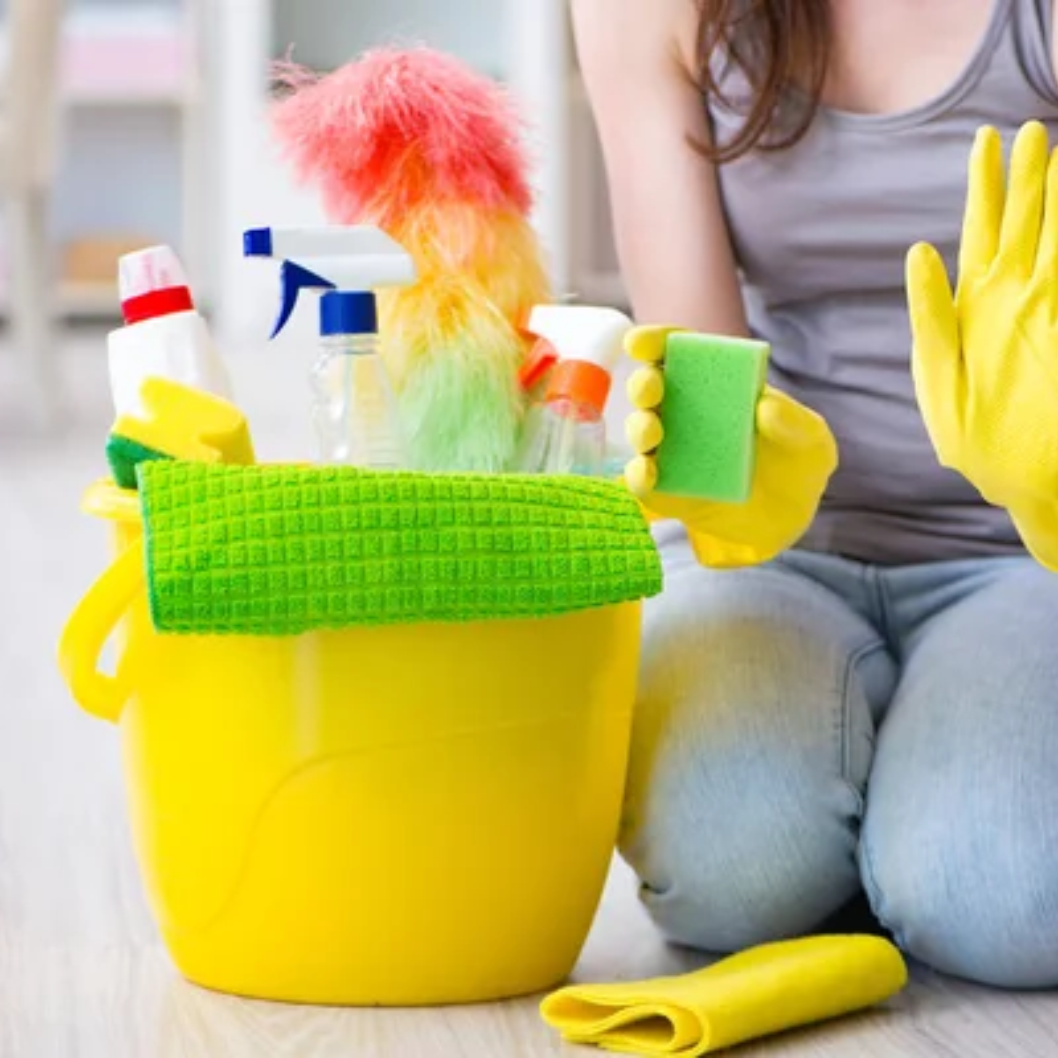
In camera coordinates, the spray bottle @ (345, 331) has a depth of 2.01 m.
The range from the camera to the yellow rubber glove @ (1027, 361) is 1.89 m.
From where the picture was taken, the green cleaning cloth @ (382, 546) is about 1.90 m away.
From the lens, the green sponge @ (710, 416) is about 2.01 m away.
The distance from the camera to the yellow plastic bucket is 1.96 m.
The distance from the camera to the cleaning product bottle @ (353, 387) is 2.02 m.
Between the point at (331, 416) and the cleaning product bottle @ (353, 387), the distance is 0.03 m.
